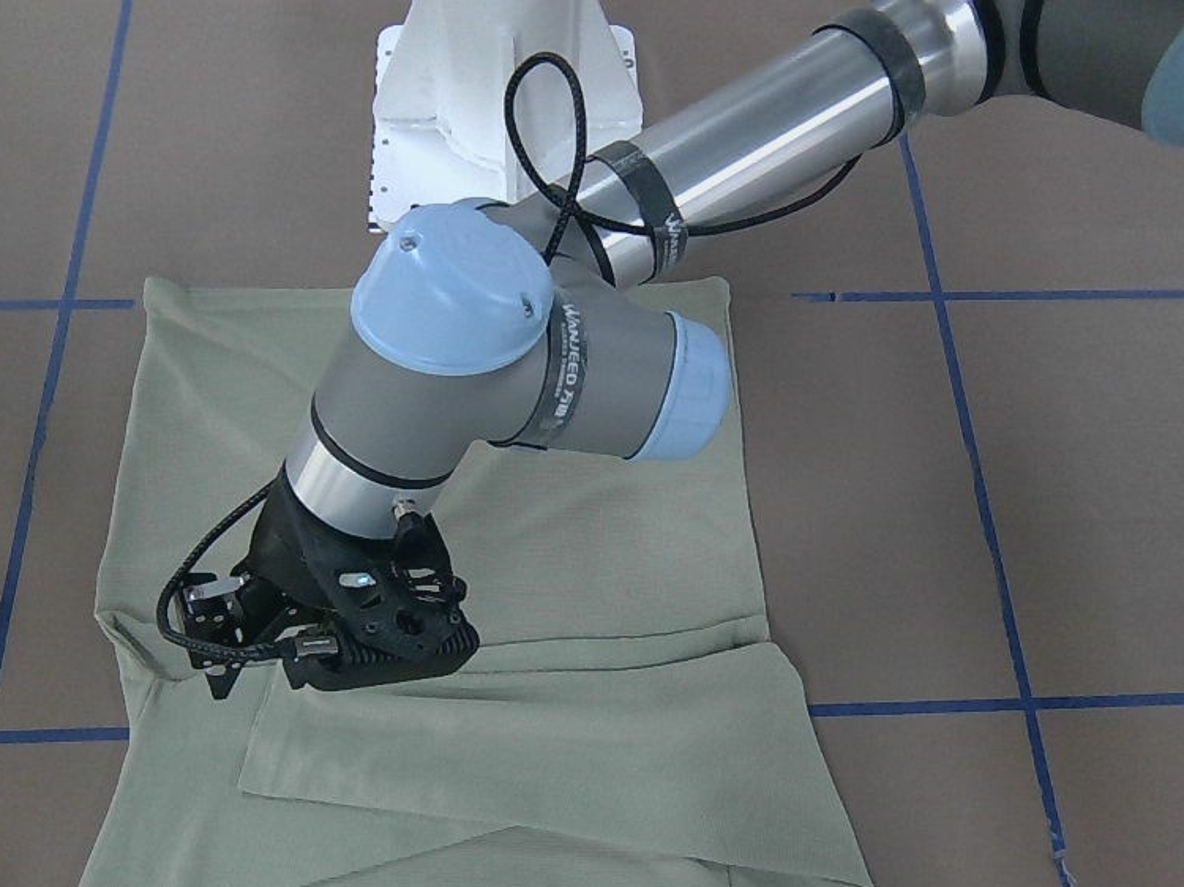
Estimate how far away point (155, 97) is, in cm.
107.8
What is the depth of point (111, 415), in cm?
92.9
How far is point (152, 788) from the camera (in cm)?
78.7
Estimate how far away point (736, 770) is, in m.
0.810
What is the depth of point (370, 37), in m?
1.129
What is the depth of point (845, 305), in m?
1.014
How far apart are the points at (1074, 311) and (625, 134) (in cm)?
46.0
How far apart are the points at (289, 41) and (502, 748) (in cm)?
78.7
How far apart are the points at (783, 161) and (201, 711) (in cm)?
55.8
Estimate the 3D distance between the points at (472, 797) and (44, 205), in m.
0.699
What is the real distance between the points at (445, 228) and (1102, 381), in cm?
75.7
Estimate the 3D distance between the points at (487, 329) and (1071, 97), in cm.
42.2
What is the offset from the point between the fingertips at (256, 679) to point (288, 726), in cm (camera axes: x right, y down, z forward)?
-2.0, 4.9, 14.3
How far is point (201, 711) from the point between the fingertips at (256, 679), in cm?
17.2
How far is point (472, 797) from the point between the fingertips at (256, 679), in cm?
19.7
